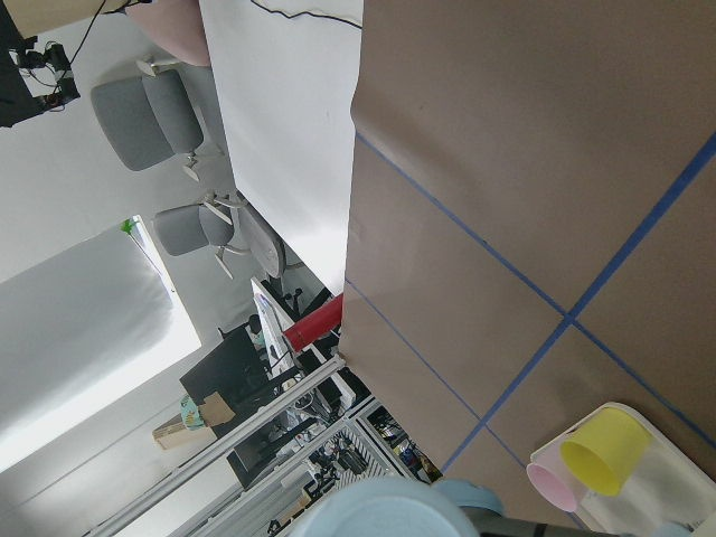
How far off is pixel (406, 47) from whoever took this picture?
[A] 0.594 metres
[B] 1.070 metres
[A]
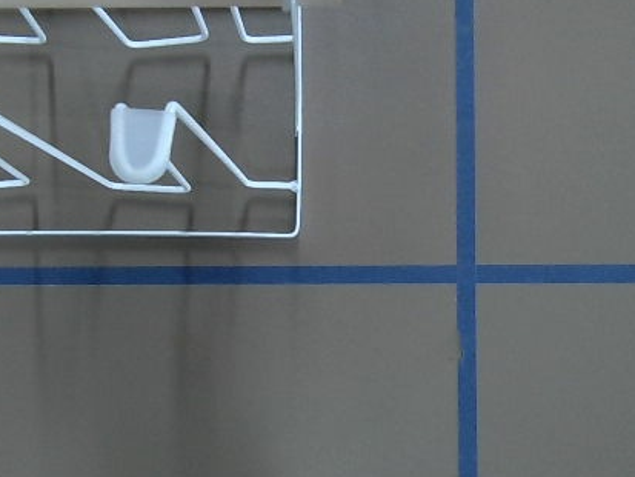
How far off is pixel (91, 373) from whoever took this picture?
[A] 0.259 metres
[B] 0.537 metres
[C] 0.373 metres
[C]
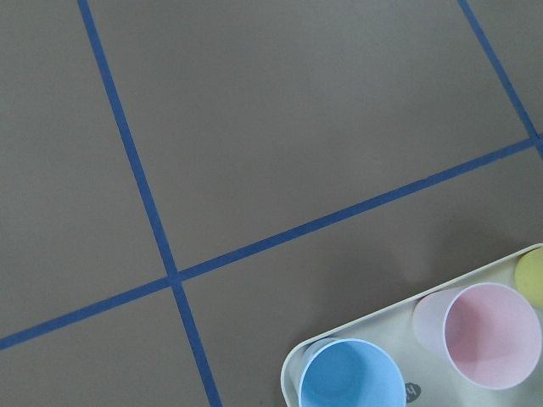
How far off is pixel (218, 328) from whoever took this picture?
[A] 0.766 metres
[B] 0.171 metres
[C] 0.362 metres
[C]
